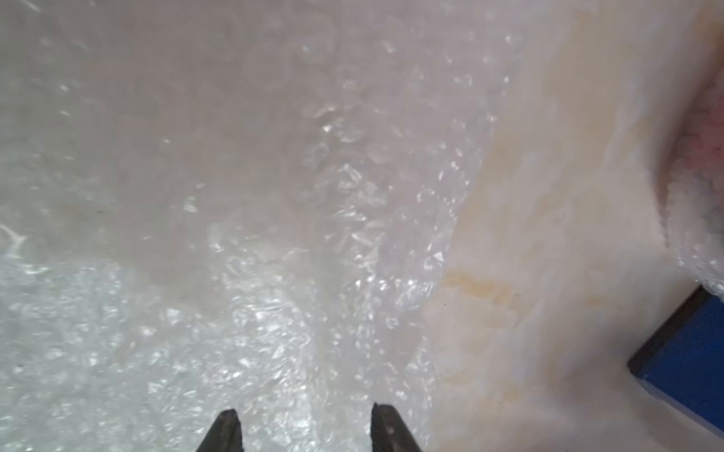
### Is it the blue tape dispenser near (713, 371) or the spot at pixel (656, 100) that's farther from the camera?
The blue tape dispenser near (713, 371).

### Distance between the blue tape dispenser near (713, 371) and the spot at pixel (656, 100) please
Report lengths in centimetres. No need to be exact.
18 centimetres.

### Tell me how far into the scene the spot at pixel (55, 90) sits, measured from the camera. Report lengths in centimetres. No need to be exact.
8 centimetres.

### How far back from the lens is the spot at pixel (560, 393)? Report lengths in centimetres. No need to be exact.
27 centimetres.

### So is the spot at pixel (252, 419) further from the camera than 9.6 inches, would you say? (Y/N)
N.

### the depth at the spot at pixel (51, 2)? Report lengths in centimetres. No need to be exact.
7 centimetres.

